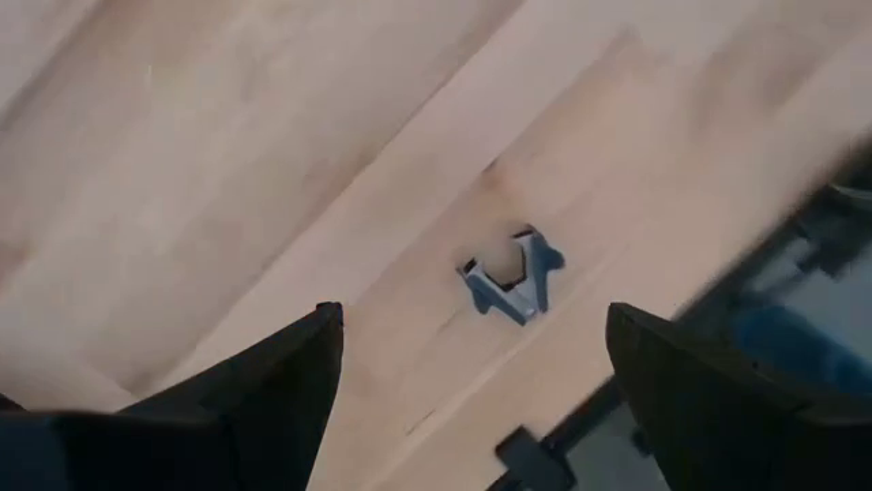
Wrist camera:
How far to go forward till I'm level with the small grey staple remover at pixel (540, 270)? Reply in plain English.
Looking down the gripper's axis, the fingertips are behind the small grey staple remover at pixel (540, 270) by 4.6 in.
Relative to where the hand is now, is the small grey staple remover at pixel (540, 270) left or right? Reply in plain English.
Compared with the jaws, the small grey staple remover at pixel (540, 270) is off to the right.
